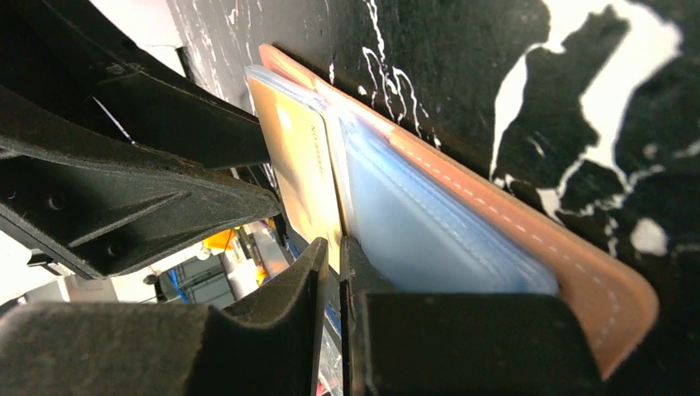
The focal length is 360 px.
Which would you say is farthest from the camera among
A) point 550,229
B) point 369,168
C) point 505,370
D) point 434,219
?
point 369,168

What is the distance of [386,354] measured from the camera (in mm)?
31

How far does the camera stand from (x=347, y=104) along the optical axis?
0.342 ft

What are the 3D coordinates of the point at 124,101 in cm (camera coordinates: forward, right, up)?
(16.0, -10.2, 4.5)

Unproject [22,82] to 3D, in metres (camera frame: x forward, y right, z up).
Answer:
(0.134, -0.124, 0.045)

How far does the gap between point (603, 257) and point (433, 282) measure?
4.2 centimetres

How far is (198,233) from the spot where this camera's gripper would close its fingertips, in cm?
5.8

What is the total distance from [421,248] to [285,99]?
0.077 metres

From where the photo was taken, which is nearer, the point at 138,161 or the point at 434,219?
the point at 434,219

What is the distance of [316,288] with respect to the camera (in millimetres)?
113

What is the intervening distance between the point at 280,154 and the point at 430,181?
9.5cm

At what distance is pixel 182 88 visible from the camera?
0.158 meters

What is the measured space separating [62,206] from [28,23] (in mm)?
74

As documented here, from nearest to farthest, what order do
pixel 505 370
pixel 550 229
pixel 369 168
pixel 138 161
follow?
pixel 505 370 < pixel 550 229 < pixel 369 168 < pixel 138 161

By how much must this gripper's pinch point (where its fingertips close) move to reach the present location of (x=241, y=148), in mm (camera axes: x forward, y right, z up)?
(27, -46, 44)

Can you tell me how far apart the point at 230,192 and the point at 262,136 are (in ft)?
0.143

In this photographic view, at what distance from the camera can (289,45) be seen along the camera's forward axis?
0.440ft

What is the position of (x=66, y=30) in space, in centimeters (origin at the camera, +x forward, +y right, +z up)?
(14.1, -11.3, 6.8)

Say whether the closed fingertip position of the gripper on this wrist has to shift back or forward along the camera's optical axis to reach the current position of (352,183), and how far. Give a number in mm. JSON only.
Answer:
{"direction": "back", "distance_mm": 36}

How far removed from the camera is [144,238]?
0.511 ft

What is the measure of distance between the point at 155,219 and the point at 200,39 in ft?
0.867

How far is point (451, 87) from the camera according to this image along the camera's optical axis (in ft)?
0.219

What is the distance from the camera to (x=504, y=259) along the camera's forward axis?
0.209 ft

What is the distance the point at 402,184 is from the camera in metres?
0.086

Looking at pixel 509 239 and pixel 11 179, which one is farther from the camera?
pixel 11 179

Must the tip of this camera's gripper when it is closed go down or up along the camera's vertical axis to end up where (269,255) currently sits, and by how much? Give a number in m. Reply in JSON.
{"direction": "down", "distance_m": 0.071}

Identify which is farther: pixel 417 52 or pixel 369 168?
pixel 369 168
